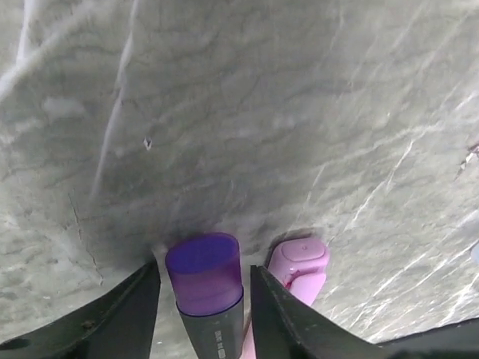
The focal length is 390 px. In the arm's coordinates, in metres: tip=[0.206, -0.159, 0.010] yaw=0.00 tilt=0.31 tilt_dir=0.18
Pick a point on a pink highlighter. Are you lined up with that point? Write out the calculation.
Pink highlighter: at (298, 262)
Where the gripper would land: (203, 271)
Gap right in the image ~ 0.037 m
Gap up in the image ~ 0.000 m
Image right, in the arm's axes = (cos(yaw), sin(yaw)) = (cos(0.00), sin(0.00)) = (1.000, 0.000)
Image up, in the arm's axes = (-sin(yaw), cos(yaw)) = (0.000, 1.000)
Move = gap right * image right + gap up * image up = 0.037 * (1.000, 0.000) + 0.000 * (0.000, 1.000) = (0.037, 0.000) m
New position = tip + move = (0.206, -0.159) + (0.037, 0.000) = (0.243, -0.159) m
Distance to move = sqrt(0.037**2 + 0.000**2) = 0.037 m
Lined up (within 0.02 m)? 0.037 >= 0.02, so no
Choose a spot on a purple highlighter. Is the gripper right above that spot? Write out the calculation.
Purple highlighter: at (203, 263)
Where the gripper would land: (203, 271)
Gap right in the image ~ -0.002 m
Gap up in the image ~ 0.015 m
Image right, in the arm's axes = (cos(yaw), sin(yaw)) = (cos(0.00), sin(0.00)) = (1.000, 0.000)
Image up, in the arm's axes = (-sin(yaw), cos(yaw)) = (0.000, 1.000)
Move = gap right * image right + gap up * image up = -0.002 * (1.000, 0.000) + 0.015 * (0.000, 1.000) = (-0.002, 0.015) m
New position = tip + move = (0.206, -0.159) + (-0.002, 0.015) = (0.204, -0.144) m
Distance to move = sqrt((-0.002)**2 + 0.015**2) = 0.015 m
Lined up (within 0.02 m)? 0.015 < 0.02, so yes
